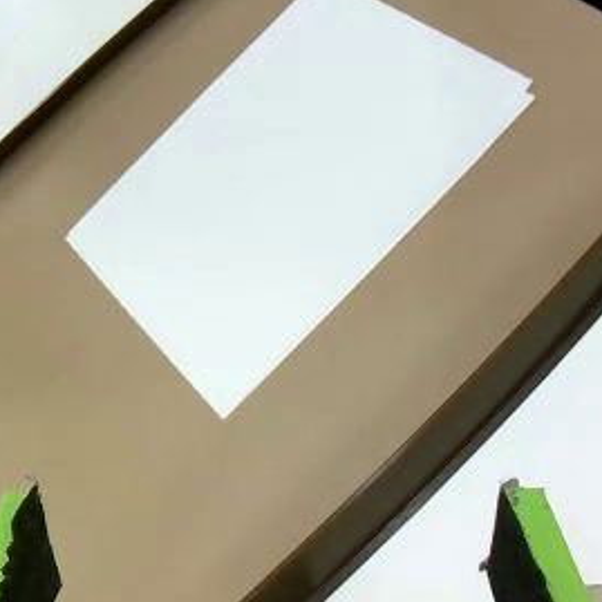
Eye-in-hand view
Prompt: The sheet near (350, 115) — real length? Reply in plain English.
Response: It comes to about 302 millimetres.

